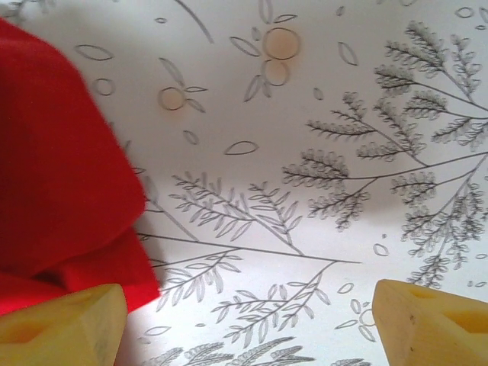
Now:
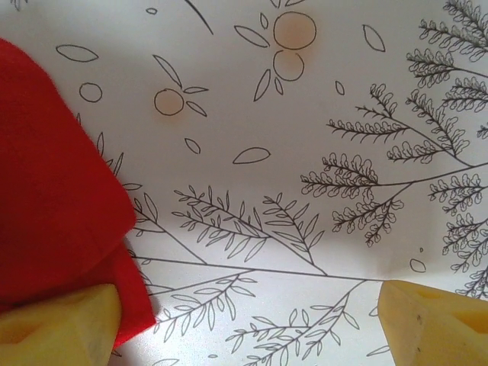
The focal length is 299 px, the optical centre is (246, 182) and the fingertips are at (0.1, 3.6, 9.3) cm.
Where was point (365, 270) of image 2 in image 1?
[336, 252]
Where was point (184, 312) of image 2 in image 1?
[177, 284]
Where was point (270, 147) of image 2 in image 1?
[257, 141]
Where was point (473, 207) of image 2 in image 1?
[427, 200]
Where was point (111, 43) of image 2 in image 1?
[124, 46]
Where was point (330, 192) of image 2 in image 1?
[307, 183]
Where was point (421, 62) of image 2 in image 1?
[386, 75]
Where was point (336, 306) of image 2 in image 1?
[310, 283]
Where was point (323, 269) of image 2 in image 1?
[300, 250]
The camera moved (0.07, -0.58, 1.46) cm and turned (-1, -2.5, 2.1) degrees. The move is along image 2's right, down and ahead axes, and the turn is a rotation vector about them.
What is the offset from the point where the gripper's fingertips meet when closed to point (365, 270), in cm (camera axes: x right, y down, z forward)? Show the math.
Same point in image 1: (336, 252)
Lens distortion: small
Corrected for the turn = (336, 252) rotated by (1, 2.5, -2.1) degrees = (352, 244)
Disparity in y = 244 - 270 = -26 px
Pixels from centre = 244 - 182 = 62 px
Depth = (focal length · move down - pixels from centre · move ahead) / disparity = (299 · (-0.58) - 62 · 1.46) / (-26) = (-173.42 - 90.52) / (-26) = -263.94 / (-26) = 10.2 cm
Right of the camera = (x - centre x) · depth / focal length = (365 - 246) · 10.2 / 299 = 4.1 cm
Down from the camera = (y - centre y) · depth / focal length = (270 - 182) · 10.2 / 299 = 3.0 cm
Offset = (right, down, depth) - fingertips = (4.1, 3.0, 10.2) - (0.1, 3.6, 9.3) = (4.0, -0.6, 0.9) cm
If I closed now, would that point be between the fingertips? maybe
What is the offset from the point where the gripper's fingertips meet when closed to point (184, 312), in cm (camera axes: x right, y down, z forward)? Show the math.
Same point in image 1: (177, 284)
Lens distortion: small
Corrected for the turn = (177, 284) rotated by (1, 2.5, -2.1) degrees = (195, 280)
Disparity in y = 280 - 312 = -32 px
Pixels from centre = 280 - 182 = 98 px
Depth = (focal length · move down - pixels from centre · move ahead) / disparity = (299 · (-0.58) - 98 · 1.46) / (-32) = (-173.42 - 143.08) / (-32) = -316.5 / (-32) = 9.9 cm
Right of the camera = (x - centre x) · depth / focal length = (184 - 246) · 9.9 / 299 = -2.1 cm
Down from the camera = (y - centre y) · depth / focal length = (312 - 182) · 9.9 / 299 = 4.3 cm
Offset = (right, down, depth) - fingertips = (-2.1, 4.3, 9.9) - (0.1, 3.6, 9.3) = (-2.2, 0.7, 0.6) cm
If I closed now, would that point be between the fingertips? maybe
